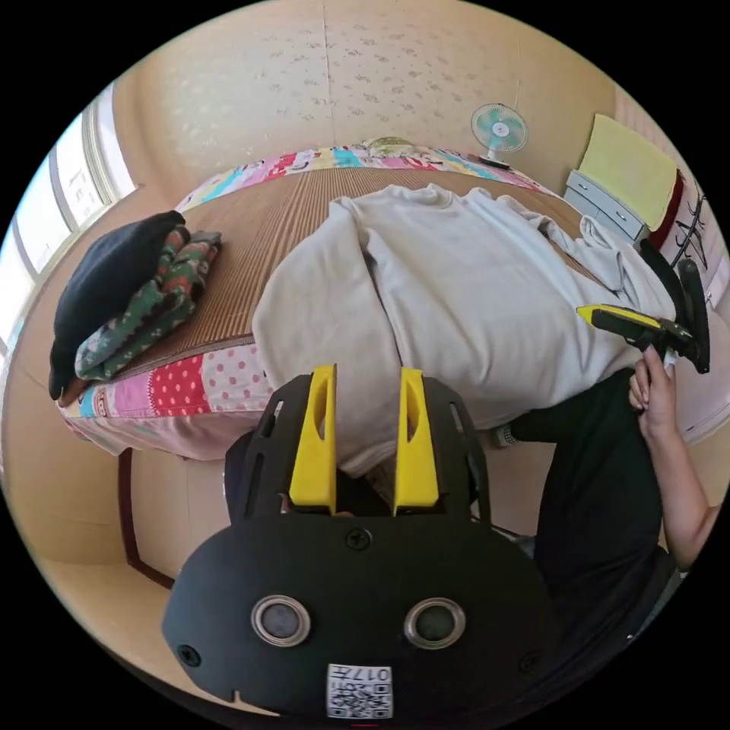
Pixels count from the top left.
Given the surface at (467, 280) and the surface at (358, 322), return the one closer to the camera. the surface at (358, 322)
Camera distance of the surface at (300, 257)? 24.9 cm
Say how far the surface at (379, 263) is from the surface at (358, 322). 9.6 cm
